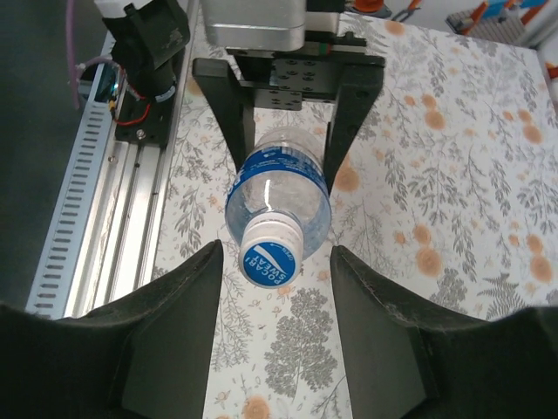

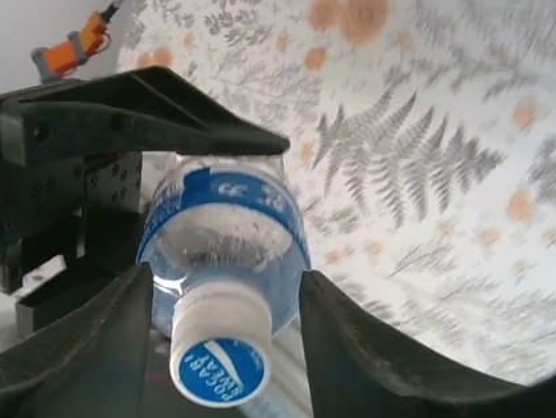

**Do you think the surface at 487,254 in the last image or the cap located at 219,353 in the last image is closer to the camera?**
The cap located at 219,353 in the last image, by the look of it.

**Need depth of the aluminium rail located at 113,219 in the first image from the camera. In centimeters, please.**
Somewhere near 43.5 cm.

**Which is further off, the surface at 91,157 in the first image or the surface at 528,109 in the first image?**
It would be the surface at 528,109 in the first image.

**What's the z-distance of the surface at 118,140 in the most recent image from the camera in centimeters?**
I'd estimate 20.5 cm.

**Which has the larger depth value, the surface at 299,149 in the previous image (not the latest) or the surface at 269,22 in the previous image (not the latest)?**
The surface at 299,149 in the previous image (not the latest) is the more distant one.

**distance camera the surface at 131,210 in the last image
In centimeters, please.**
I'd say 28.0 cm.

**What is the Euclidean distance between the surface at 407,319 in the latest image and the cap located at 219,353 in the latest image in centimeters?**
About 29.2 cm apart.

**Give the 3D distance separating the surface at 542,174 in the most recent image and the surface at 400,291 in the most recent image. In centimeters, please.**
They're about 12.9 cm apart.

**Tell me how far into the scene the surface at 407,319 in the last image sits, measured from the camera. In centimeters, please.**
I'd estimate 40.6 cm.

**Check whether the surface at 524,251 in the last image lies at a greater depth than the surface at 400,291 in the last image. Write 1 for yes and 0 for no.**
0

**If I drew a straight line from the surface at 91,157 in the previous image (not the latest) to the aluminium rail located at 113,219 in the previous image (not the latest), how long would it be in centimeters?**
Close to 9.6 cm.

